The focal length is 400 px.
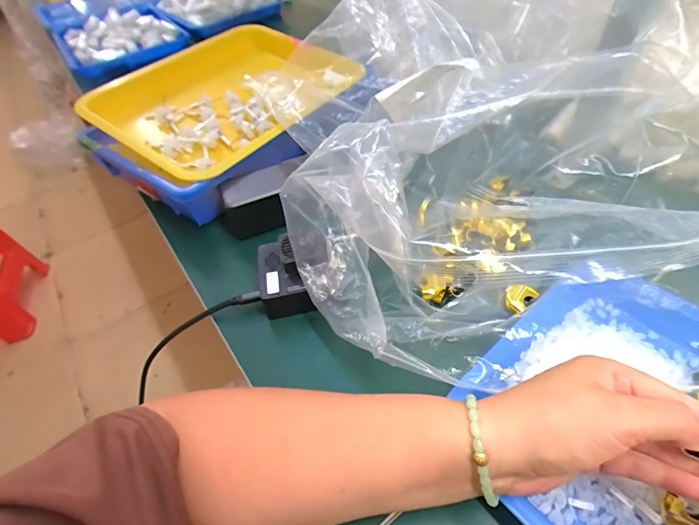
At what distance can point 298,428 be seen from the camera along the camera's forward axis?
23.8 cm

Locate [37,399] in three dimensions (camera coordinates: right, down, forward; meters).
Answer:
(-1.110, 0.486, 1.408)

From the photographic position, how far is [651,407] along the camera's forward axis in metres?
0.20

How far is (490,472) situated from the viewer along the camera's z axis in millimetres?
209

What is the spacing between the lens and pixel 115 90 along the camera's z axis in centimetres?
53.3

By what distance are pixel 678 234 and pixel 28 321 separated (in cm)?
177.2

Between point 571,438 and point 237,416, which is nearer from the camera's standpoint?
point 571,438

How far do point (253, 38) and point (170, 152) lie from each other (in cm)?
28.5

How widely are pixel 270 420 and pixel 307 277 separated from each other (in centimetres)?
13.1

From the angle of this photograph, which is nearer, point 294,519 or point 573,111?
point 294,519

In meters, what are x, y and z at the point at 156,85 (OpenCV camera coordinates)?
(-0.273, -0.250, 0.558)

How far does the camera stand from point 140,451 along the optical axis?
22.8 cm

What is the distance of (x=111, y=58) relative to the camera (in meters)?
0.83

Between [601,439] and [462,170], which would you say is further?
[462,170]

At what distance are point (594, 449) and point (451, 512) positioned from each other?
0.11 m

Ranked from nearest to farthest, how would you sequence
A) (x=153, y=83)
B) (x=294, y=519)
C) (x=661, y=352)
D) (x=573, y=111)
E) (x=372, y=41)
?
(x=294, y=519), (x=661, y=352), (x=573, y=111), (x=372, y=41), (x=153, y=83)

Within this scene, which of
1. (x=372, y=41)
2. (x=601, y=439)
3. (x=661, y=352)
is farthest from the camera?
(x=372, y=41)

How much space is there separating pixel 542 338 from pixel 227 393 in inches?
9.59

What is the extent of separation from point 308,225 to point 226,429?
168 millimetres

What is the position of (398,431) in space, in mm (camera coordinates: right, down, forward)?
(28, 95, 223)

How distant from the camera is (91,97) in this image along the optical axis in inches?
20.08

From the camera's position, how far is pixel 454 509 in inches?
10.27

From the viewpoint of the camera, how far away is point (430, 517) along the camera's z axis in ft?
0.85
